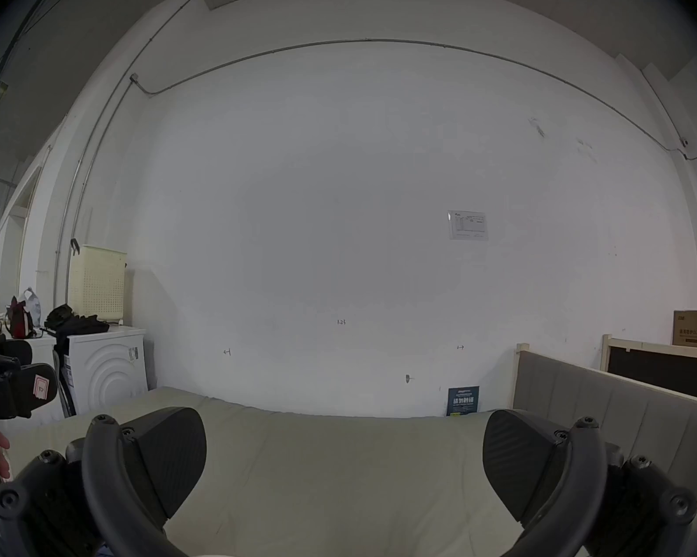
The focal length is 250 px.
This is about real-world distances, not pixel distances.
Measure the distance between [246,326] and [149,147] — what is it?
1.849 meters

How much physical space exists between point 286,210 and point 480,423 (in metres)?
1.455

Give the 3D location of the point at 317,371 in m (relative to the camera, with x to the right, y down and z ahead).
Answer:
(-0.156, 0.471, 1.189)

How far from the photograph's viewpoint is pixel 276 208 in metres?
1.319

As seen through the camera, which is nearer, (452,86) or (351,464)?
(351,464)

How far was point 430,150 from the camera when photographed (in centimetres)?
128.3

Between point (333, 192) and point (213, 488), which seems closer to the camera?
point (213, 488)

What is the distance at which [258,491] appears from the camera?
491 millimetres

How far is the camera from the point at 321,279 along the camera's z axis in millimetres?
1247

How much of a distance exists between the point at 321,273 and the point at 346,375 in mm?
533

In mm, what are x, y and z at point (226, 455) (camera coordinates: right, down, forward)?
(-420, 604, 640)

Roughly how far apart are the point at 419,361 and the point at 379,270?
0.494 meters

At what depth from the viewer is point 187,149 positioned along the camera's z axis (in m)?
1.449

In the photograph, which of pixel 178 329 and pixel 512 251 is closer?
pixel 512 251

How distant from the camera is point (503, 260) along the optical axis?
118.0 centimetres

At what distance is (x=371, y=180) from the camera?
1.290 meters

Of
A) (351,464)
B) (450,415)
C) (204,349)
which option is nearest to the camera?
(351,464)

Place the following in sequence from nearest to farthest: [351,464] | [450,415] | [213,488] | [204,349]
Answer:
[213,488]
[351,464]
[450,415]
[204,349]

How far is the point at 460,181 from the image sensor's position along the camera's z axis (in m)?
1.248

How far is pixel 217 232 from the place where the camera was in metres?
1.336

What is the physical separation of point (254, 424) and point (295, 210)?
109.1 centimetres

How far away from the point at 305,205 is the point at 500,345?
1289mm

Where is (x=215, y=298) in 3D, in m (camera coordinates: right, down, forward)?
(-0.756, 0.109, 1.286)
